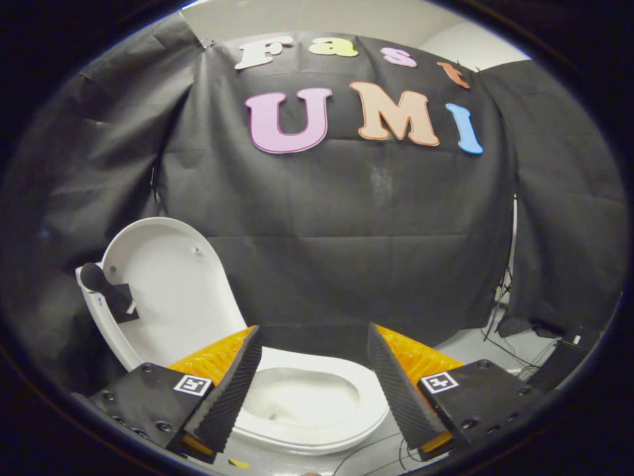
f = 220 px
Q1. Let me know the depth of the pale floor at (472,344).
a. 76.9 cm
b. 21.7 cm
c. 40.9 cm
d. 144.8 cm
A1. a.

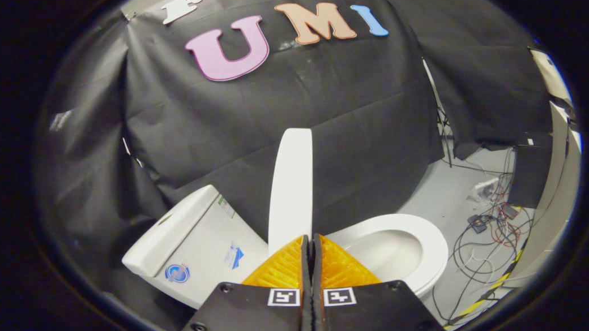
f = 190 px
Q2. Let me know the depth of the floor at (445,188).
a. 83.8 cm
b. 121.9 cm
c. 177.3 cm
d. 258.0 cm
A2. a.

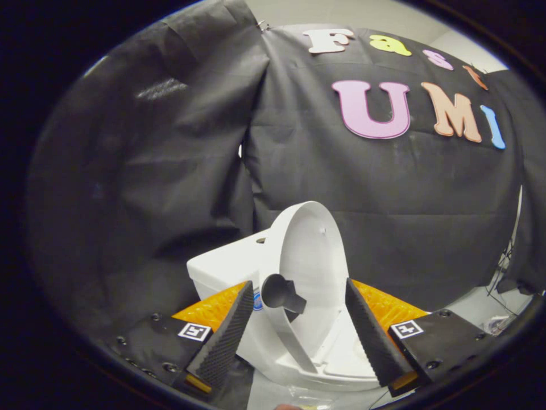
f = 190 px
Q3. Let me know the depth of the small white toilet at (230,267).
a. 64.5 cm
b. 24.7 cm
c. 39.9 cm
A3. b.

